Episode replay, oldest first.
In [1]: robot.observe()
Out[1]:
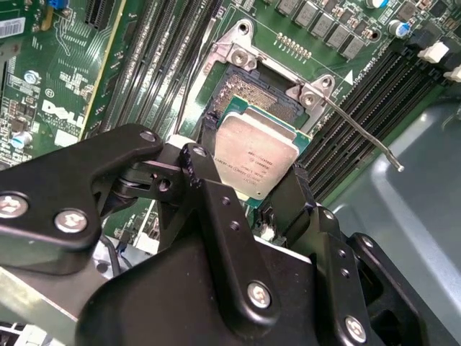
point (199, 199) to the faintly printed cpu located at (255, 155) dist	62 mm.
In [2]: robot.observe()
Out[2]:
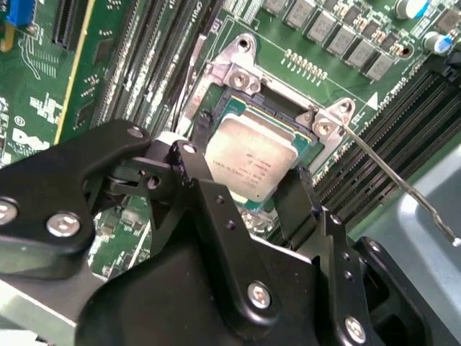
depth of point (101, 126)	97 mm.
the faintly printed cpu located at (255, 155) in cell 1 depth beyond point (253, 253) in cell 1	70 mm.
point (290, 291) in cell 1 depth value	77 mm.
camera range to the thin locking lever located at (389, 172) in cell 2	103 mm.
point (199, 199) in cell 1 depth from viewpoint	88 mm.
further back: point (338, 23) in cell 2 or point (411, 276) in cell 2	Point (411, 276) in cell 2.
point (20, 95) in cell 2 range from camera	138 mm.
